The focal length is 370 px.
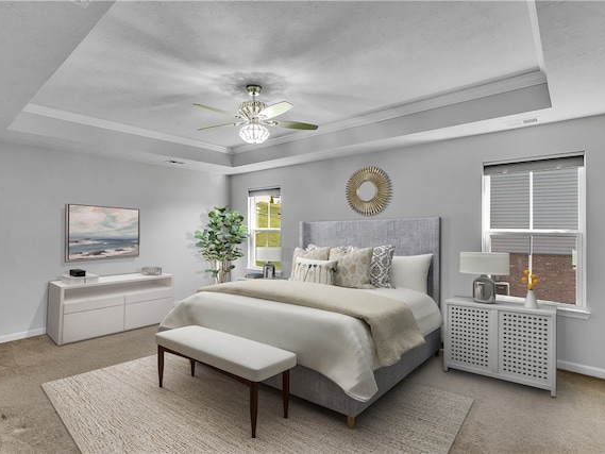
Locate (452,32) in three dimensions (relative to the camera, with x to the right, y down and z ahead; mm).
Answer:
(994, -1289, 2409)

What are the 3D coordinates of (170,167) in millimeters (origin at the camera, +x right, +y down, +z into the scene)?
(-2059, -929, 5782)

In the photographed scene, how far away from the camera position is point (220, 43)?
256cm

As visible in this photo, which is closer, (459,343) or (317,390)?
(317,390)

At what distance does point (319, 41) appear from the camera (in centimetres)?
255

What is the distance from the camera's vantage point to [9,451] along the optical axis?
2169mm

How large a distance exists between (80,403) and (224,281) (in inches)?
133

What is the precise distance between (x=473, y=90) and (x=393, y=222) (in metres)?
1.68

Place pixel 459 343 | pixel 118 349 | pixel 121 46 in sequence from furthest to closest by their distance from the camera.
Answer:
1. pixel 118 349
2. pixel 459 343
3. pixel 121 46

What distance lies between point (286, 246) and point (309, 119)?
214 cm

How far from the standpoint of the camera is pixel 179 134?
4.98 metres

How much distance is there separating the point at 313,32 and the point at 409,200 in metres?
2.48

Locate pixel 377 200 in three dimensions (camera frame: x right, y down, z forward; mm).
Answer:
(955, -334, 4609)

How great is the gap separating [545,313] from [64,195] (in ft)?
17.7

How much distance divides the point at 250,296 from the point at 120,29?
2.26 metres

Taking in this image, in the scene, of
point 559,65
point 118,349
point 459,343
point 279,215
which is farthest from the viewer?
point 279,215

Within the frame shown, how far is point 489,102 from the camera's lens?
11.0ft

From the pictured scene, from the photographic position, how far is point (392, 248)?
13.6 feet

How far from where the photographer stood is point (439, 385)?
10.1ft

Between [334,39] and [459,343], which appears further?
[459,343]

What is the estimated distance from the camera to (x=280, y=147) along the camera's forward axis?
523cm

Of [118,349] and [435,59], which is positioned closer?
[435,59]

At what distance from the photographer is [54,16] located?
180 centimetres
